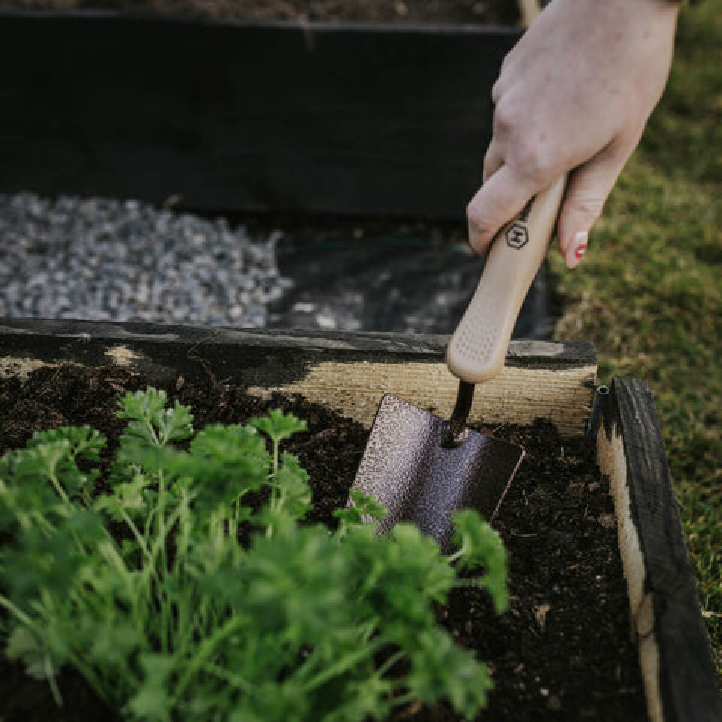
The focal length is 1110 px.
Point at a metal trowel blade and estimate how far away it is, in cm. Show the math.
Location: (432, 470)
Edges: (364, 452), (506, 491)
Size in pixels = sqrt((506 - 364)^2 + (491 - 452)^2) = 147 px
Real size ≈ 7.9 cm
Distance from the camera = focal length * real size / size in pixels = 1110 * 7.9 / 147 = 59.7 cm
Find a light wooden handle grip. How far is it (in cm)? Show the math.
Location: (504, 289)
Edges: (462, 378), (563, 176)
Size in pixels = sqrt((563 - 462)^2 + (378 - 176)^2) = 226 px
Real size ≈ 11.0 cm
Distance from the camera = focal length * real size / size in pixels = 1110 * 11.0 / 226 = 54.0 cm
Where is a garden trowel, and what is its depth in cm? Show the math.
Location: (474, 355)
Edges: (387, 530), (561, 178)
Size in pixels = sqrt((561 - 387)^2 + (530 - 178)^2) = 393 px
Real size ≈ 20.8 cm
Distance from the camera = focal length * real size / size in pixels = 1110 * 20.8 / 393 = 58.7 cm
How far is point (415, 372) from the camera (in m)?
0.61
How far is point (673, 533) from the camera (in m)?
0.52
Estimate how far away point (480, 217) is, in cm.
54.0
